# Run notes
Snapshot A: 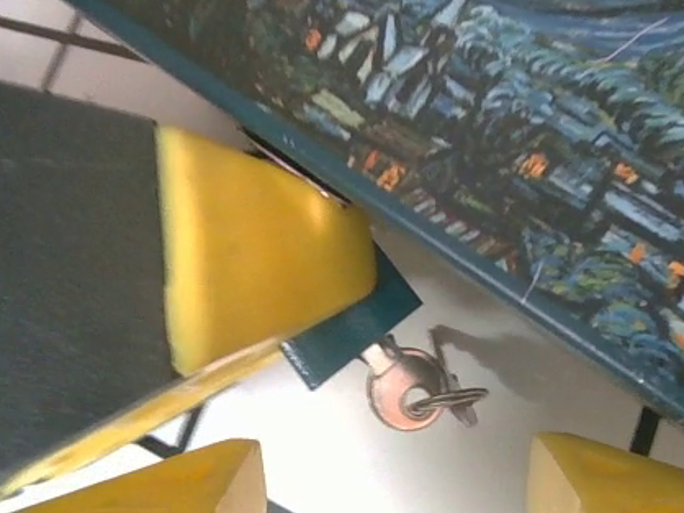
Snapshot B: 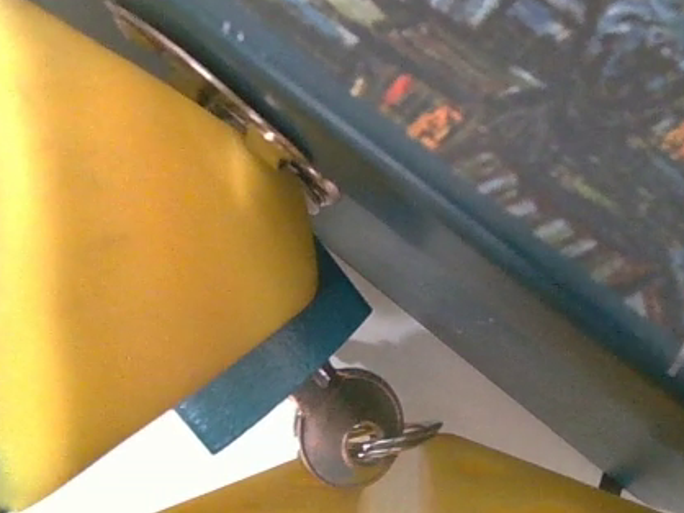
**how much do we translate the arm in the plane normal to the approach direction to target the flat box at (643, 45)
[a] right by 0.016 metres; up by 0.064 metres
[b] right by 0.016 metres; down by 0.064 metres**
a

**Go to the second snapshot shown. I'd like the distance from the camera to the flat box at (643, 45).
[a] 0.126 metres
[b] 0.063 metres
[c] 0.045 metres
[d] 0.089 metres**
c

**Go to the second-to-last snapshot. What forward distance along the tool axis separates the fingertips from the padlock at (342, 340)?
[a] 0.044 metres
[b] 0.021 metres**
b

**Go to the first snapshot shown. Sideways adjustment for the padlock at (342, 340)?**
Left by 0.009 metres.

